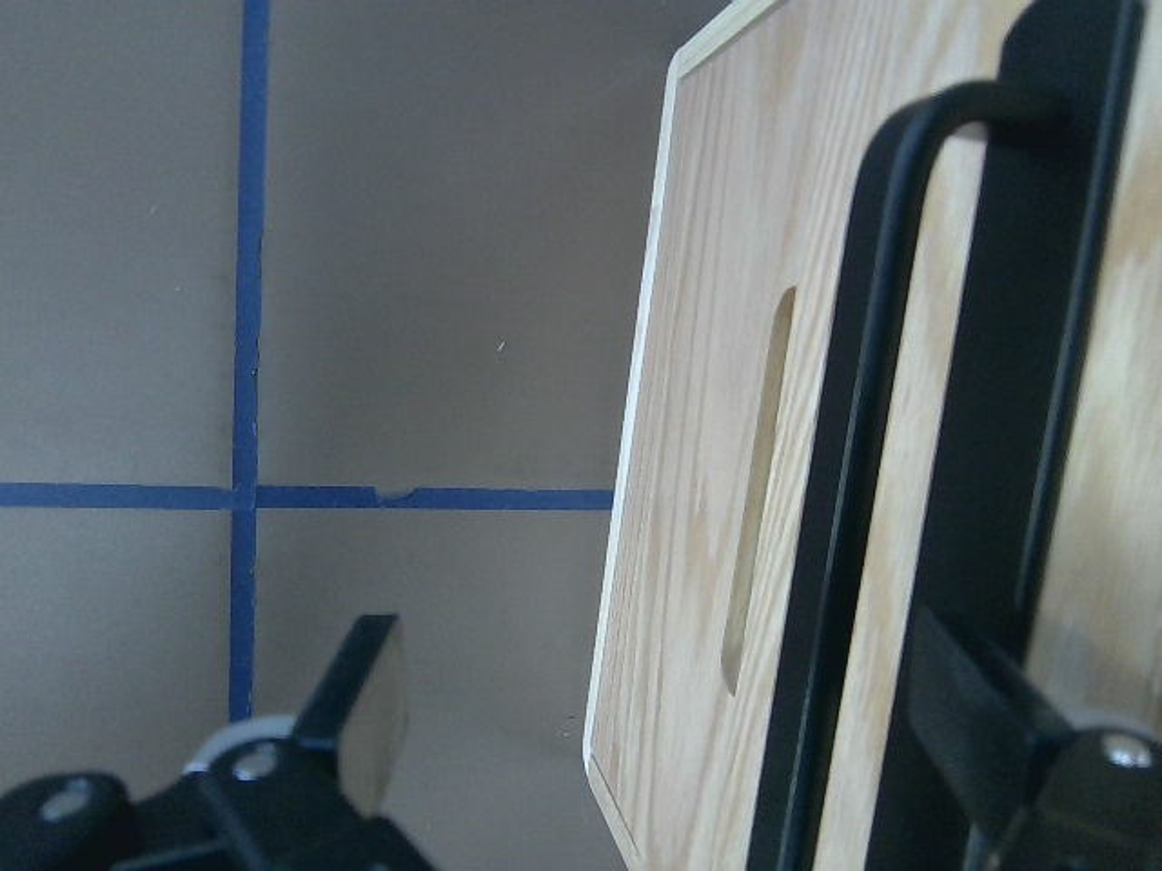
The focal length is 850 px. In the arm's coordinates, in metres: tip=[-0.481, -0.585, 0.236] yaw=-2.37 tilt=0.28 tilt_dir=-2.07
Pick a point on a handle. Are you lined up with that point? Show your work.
Handle: at (852, 527)
Going straight down, the gripper lands at: (496, 457)
Offset right in the picture ≈ 0.027 m
Offset up in the picture ≈ 0.024 m (measured in the arm's xy plane; from this camera angle, the point appears below the landing spot)
Picture right, in the arm's axes = (cos(yaw), sin(yaw)) = (cos(-2.37), sin(-2.37)) = (-0.717, -0.697)
Picture up, in the arm's axes = (-sin(yaw), cos(yaw)) = (0.697, -0.717)
Move = offset right * picture right + offset up * picture up = 0.027 * (-0.717, -0.697) + 0.024 * (0.697, -0.717) = (-0.003, -0.036) m
Target = tip + move = (-0.481, -0.585) + (-0.003, -0.036) = (-0.484, -0.621) m
Distance to move = sqrt((-0.003)^2 + (-0.036)^2) = 0.036 m
Lined up (within 0.02 m)? 0.036 >= 0.02, so no
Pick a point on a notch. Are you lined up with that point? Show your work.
Notch: at (761, 492)
Going straight down, the gripper lands at: (496, 457)
Offset right in the picture ≈ 0.059 m
Offset up in the picture ≈ 0.009 m (measured in the arm's xy plane; from this camera angle, the point appears below the landing spot)
Picture right, in the arm's axes = (cos(yaw), sin(yaw)) = (cos(-2.37), sin(-2.37)) = (-0.717, -0.697)
Picture up, in the arm's axes = (-sin(yaw), cos(yaw)) = (0.697, -0.717)
Move = offset right * picture right + offset up * picture up = 0.059 * (-0.717, -0.697) + 0.009 * (0.697, -0.717) = (-0.036, -0.048) m
Target = tip + move = (-0.481, -0.585) + (-0.036, -0.048) = (-0.517, -0.633) m
Distance to move = sqrt((-0.036)^2 + (-0.048)^2) = 0.060 m
Lined up (within 0.02 m)? 0.060 >= 0.02, so no
